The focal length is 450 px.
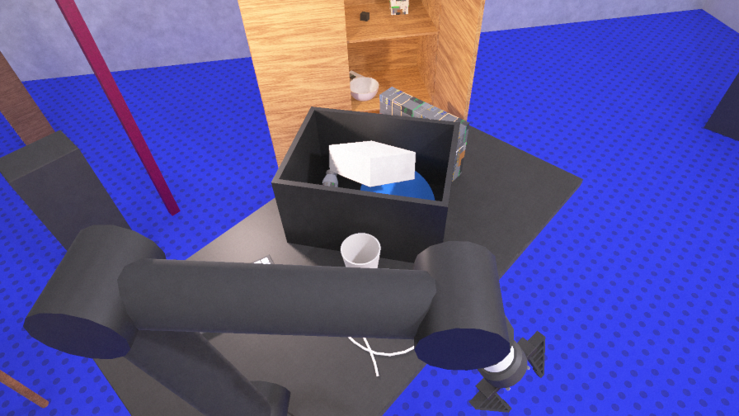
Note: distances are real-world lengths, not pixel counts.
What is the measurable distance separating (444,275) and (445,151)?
806 mm

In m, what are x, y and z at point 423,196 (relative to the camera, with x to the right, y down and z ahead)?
(0.148, -0.033, 1.239)

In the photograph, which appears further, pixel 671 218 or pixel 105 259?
pixel 671 218

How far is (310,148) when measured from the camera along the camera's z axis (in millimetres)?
1225

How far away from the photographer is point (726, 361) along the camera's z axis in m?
1.792

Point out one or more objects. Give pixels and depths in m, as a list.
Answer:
- box [372, 163]: 1.017 m
- cup [360, 251]: 1.092 m

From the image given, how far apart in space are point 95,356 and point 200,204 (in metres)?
2.128

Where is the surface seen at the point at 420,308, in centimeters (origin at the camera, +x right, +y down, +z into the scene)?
(4.9, 9.7, 43.9)

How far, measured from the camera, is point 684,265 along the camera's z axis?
2106 millimetres

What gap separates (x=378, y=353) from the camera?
0.969 meters

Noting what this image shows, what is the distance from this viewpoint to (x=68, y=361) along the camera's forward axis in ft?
6.175

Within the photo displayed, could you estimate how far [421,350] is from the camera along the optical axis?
0.447 meters

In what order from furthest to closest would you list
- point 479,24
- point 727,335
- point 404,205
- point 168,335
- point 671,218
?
point 671,218, point 727,335, point 479,24, point 404,205, point 168,335

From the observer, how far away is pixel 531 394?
1733 mm

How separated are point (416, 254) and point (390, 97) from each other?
474mm

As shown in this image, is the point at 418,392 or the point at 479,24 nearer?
the point at 479,24

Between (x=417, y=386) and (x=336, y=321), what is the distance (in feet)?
4.820

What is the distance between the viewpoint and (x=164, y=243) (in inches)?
90.33
